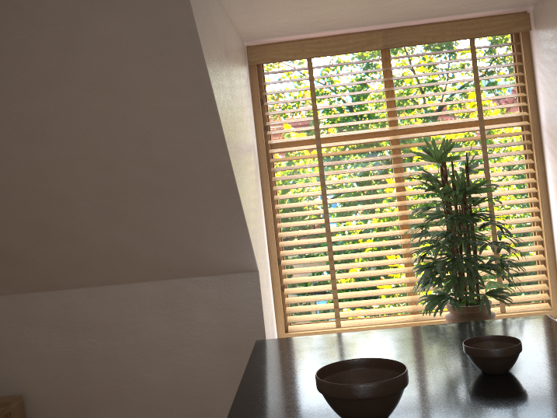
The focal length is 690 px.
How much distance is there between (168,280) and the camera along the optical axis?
121 inches

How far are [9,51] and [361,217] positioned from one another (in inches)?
80.6

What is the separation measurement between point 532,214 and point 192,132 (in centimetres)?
208

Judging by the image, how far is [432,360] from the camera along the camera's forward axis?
1.98 meters

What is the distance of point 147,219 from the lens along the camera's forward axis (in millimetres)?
2707

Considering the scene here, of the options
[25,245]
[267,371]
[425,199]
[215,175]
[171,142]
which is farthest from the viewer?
[425,199]

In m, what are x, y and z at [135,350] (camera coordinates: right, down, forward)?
(-0.64, 0.63, 3.09)

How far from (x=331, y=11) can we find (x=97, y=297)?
165 cm

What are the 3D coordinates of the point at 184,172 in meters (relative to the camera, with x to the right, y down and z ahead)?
(-0.34, -0.13, 2.49)

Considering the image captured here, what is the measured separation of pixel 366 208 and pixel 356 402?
2.12 meters

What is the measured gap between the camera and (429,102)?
143 inches

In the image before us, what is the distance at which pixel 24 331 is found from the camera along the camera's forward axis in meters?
3.12

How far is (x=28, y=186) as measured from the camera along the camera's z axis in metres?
2.51

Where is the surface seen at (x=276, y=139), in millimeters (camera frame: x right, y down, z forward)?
(-9, -374, 3684)

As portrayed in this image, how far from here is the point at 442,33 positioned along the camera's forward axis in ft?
11.4

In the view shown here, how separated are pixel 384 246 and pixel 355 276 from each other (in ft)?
0.82

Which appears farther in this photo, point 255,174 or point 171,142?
point 255,174

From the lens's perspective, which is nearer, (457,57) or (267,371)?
(267,371)

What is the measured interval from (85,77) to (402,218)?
2.04 meters

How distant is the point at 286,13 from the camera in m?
2.98

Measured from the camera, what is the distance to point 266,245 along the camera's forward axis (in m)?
3.59

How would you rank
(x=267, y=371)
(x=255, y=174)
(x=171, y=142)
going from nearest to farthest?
(x=267, y=371) → (x=171, y=142) → (x=255, y=174)

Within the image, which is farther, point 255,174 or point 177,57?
point 255,174
